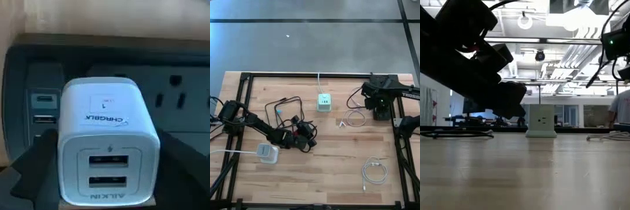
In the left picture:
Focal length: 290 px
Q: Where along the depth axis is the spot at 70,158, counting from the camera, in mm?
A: 86 mm.
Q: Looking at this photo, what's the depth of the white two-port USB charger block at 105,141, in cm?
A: 8.4 cm.
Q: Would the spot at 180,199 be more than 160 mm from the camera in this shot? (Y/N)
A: N.
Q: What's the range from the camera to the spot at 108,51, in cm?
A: 14.5 cm.
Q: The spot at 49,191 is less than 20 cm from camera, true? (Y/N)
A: Y.
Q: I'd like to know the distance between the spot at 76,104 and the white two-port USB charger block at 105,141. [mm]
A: 18 mm.
